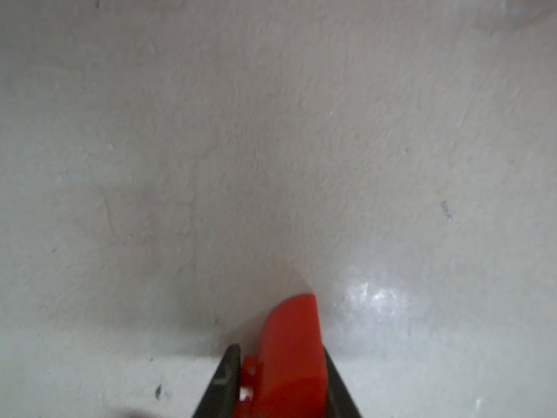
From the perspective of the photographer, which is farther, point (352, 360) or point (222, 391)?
point (352, 360)

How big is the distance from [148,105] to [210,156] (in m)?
0.02

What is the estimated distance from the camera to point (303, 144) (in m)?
0.09

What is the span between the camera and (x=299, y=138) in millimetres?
84

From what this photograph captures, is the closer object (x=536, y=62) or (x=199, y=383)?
(x=536, y=62)

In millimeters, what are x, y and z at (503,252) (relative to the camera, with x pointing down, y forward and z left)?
(13, 95, -75)

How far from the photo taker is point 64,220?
9.0 cm

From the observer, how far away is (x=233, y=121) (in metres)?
0.08

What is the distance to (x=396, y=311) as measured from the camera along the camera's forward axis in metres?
0.10

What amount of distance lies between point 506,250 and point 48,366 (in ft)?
0.55

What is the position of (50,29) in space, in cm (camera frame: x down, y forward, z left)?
(-4.7, 7.5, 6.4)

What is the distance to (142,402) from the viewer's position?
0.11m

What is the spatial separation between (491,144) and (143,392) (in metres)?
0.14

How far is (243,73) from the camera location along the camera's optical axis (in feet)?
0.26

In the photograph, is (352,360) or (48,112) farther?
(352,360)

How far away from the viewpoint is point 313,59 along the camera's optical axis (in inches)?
3.08

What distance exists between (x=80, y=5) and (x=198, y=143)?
4.6cm

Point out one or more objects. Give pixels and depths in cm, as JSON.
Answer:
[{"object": "red lego", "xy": [291, 370], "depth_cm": 7.2}]
